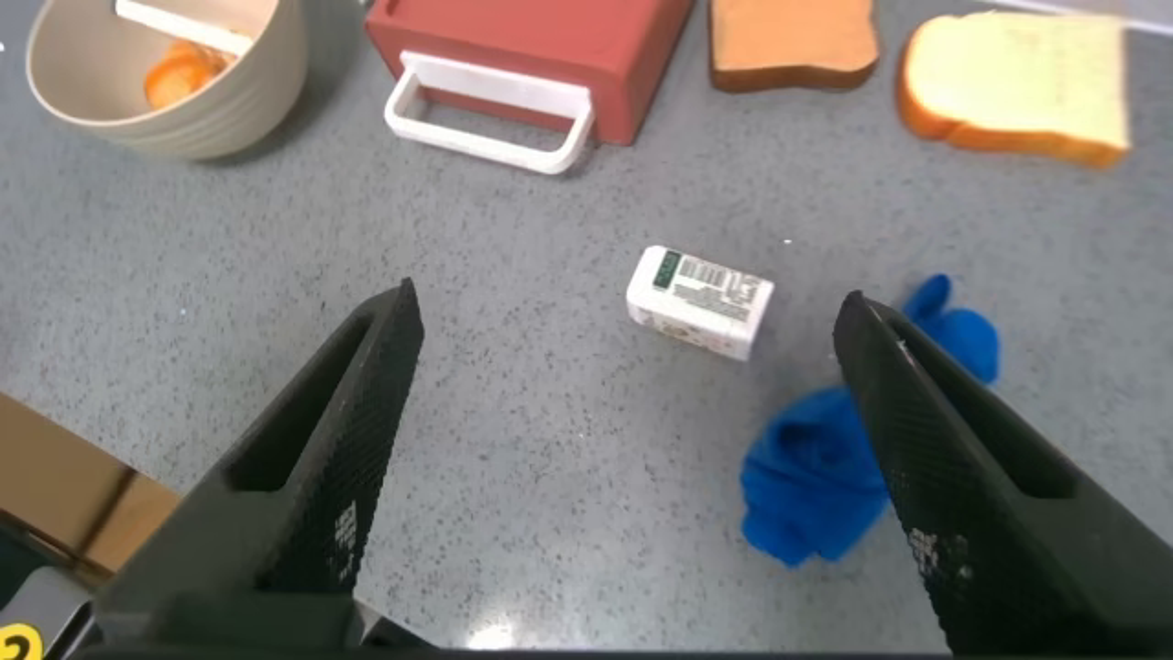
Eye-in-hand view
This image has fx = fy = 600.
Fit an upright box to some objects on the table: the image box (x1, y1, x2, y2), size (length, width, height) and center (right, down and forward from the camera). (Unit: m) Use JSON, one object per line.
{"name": "small white box", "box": [627, 246, 773, 361], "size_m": [0.079, 0.047, 0.046], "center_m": [0.068, -0.012, 0.371]}

